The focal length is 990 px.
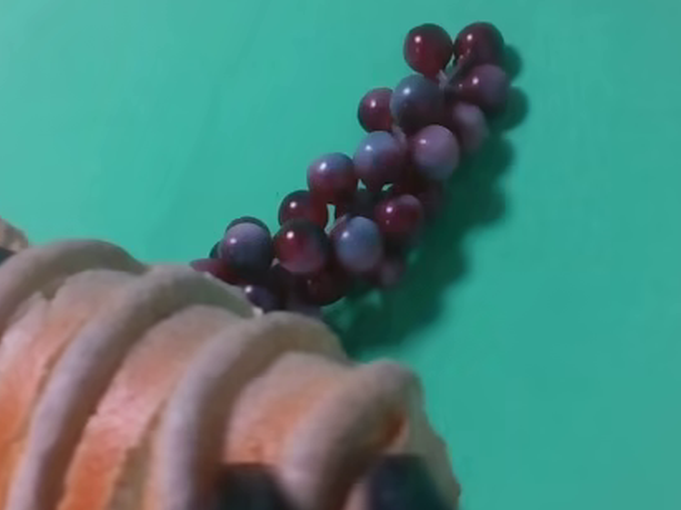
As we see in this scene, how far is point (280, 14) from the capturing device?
47.5cm

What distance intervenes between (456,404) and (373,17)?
0.189 meters

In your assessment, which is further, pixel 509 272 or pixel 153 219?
pixel 153 219

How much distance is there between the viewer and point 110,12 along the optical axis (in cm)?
53.3

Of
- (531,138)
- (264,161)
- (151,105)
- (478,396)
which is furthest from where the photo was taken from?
(151,105)

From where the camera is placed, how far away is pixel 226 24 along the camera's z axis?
48.9cm

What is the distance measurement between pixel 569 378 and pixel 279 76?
20.2 centimetres

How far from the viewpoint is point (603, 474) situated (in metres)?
0.316

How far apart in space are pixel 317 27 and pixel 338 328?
15.4 centimetres

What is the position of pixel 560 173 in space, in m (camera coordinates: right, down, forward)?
(0.081, -0.030, 0.371)

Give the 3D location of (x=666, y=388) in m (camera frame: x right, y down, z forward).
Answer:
(0.101, 0.042, 0.319)

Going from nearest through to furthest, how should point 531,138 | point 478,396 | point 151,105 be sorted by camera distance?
1. point 478,396
2. point 531,138
3. point 151,105

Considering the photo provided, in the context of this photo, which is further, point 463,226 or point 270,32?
point 270,32

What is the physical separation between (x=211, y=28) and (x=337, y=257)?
184 mm

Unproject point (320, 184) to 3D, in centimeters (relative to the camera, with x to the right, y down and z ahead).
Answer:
(-0.7, -2.7, 37.5)

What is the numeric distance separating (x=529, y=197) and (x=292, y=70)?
139 millimetres

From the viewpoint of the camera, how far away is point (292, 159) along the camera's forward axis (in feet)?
1.420

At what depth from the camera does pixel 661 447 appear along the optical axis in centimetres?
31.2

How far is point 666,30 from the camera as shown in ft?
1.234

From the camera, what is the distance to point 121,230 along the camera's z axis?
0.460 m

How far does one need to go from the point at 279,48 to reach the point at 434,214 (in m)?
0.135

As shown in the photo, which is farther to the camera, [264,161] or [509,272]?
[264,161]

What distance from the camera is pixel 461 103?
386mm
